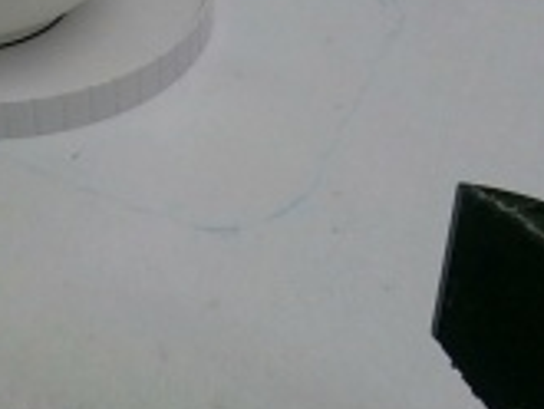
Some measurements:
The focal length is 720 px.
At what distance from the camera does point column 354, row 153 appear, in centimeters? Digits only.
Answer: 25.4
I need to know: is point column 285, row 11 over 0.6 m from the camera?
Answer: nope
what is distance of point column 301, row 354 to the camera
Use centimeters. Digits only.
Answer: 19.1
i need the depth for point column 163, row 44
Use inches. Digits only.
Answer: 10.5
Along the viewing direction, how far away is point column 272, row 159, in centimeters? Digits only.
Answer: 24.6
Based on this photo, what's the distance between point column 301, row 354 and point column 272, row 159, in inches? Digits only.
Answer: 3.1
